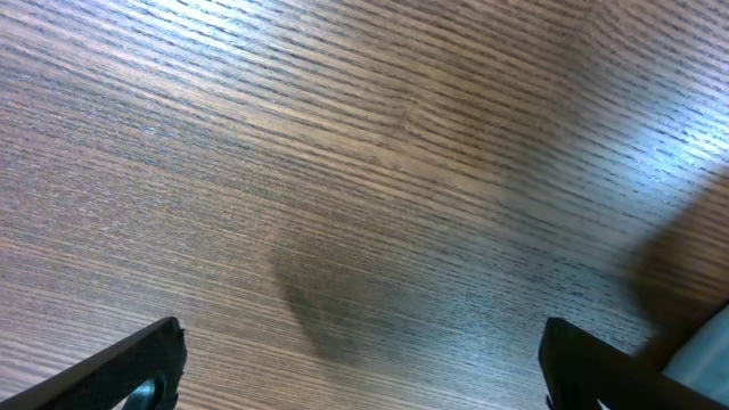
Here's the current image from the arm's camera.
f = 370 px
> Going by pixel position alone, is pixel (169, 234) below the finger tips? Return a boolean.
False
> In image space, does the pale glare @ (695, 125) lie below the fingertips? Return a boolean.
False
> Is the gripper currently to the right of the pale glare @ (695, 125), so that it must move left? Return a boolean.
False
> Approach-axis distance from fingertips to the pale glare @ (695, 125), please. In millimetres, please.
Approx. 38 millimetres
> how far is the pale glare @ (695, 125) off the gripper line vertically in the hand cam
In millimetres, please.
Up by 46 millimetres
